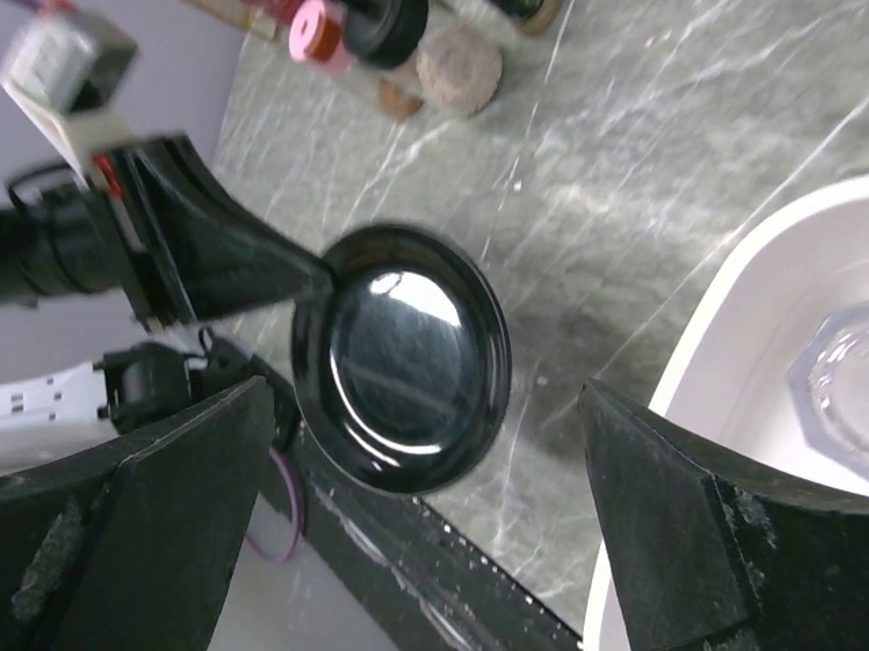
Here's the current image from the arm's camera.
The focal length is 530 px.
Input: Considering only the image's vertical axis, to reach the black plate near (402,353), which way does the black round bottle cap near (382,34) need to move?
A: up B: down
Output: B
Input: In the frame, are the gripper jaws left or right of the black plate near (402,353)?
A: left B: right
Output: B
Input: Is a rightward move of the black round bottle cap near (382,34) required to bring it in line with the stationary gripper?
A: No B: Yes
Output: B
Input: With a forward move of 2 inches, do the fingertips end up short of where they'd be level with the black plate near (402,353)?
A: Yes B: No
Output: A
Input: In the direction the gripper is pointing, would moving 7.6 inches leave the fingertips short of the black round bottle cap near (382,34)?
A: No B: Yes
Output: B
